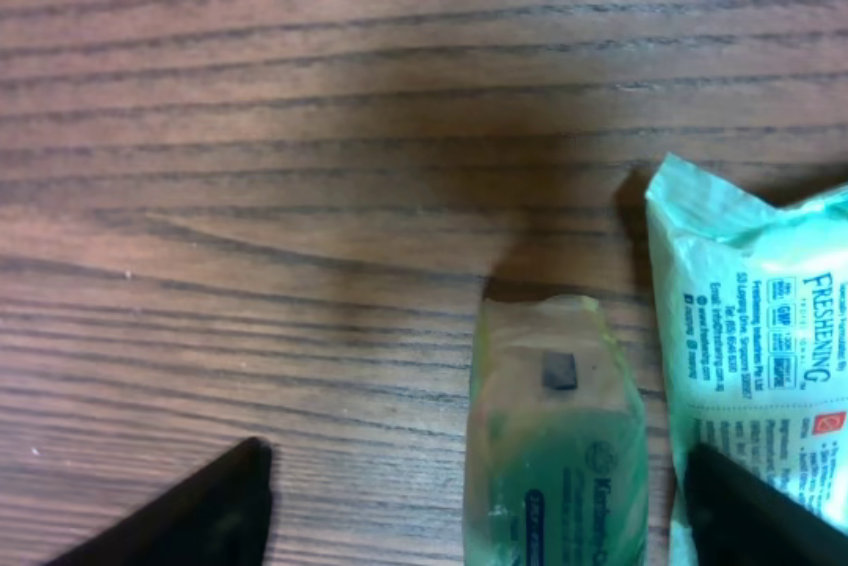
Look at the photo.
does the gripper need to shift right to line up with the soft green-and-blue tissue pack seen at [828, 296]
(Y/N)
Y.
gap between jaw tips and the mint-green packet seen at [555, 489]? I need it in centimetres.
About 3.1 cm.
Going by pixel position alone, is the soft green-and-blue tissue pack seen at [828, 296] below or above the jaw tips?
Above.
